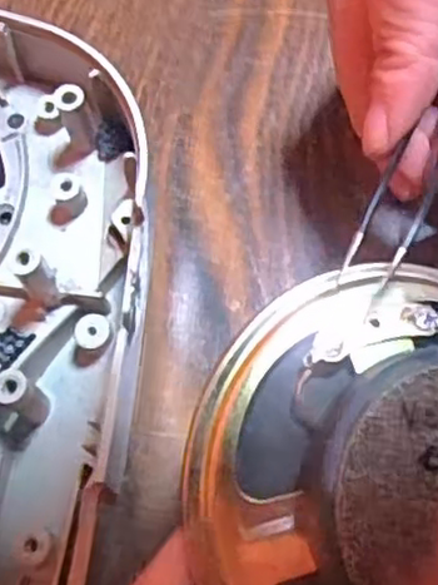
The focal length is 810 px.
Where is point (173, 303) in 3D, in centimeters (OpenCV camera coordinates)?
(-1.0, 0.2, 19.0)

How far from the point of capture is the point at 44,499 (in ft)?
0.547

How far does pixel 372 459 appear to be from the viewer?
12.3cm

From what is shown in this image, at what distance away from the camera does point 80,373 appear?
173mm

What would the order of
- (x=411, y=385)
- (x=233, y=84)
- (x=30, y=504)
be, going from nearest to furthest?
1. (x=411, y=385)
2. (x=30, y=504)
3. (x=233, y=84)

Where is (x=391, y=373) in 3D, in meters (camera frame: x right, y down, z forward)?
(0.026, 0.012, 0.126)

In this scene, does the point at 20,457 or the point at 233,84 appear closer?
the point at 20,457

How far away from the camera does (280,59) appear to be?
0.212 m

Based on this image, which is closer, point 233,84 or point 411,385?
point 411,385

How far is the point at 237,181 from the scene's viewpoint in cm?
19.9

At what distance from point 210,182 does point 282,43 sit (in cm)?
4.7

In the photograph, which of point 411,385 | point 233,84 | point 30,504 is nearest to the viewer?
point 411,385

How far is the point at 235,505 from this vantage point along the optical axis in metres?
0.135

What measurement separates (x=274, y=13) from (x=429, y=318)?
11.3cm

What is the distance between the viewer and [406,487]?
12.3 cm

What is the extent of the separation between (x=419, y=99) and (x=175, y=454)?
8.9 centimetres

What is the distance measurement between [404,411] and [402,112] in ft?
0.176

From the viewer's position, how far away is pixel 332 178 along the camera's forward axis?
0.197 meters

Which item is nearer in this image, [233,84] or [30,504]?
[30,504]

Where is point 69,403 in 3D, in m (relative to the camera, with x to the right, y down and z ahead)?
(-0.029, 0.021, 0.171)

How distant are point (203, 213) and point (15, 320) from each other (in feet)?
0.172

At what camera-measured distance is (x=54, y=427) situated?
17.1 centimetres
